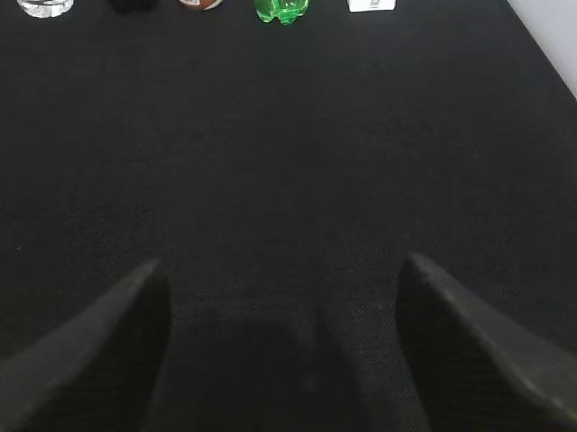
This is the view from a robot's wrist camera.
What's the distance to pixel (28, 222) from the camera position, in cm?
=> 31.1 cm.
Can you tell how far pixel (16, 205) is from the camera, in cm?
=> 32.0 cm.
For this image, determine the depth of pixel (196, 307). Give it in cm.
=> 27.4 cm.
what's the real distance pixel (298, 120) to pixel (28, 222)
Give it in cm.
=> 21.8 cm.
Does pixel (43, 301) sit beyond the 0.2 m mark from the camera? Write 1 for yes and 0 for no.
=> 1
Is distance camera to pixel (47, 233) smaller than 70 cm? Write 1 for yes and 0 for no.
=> 1
